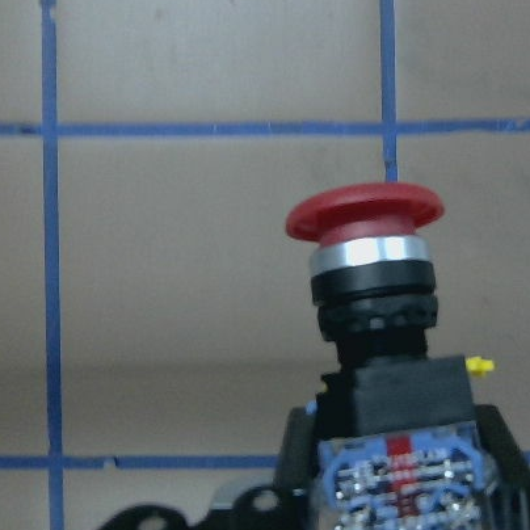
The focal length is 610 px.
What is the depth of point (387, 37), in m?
0.430
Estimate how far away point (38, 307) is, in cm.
43.0
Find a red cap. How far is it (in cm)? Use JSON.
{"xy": [369, 210], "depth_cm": 15.5}
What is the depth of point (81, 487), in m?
0.430
